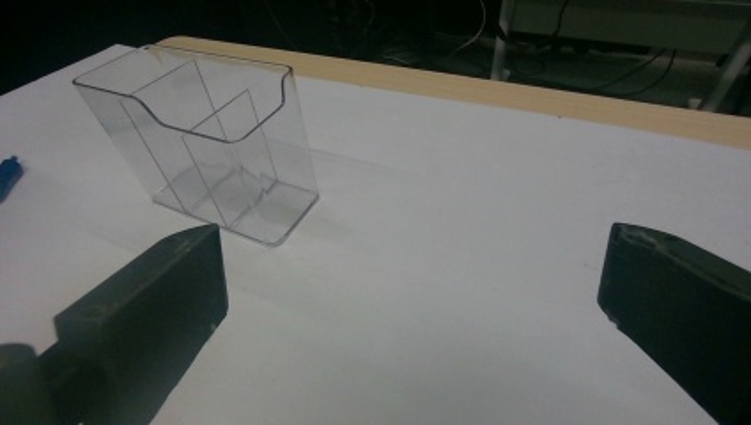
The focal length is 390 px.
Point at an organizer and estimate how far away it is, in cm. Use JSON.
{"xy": [225, 119], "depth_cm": 24.0}
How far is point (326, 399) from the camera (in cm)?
18.9
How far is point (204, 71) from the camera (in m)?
0.258
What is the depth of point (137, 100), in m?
0.211
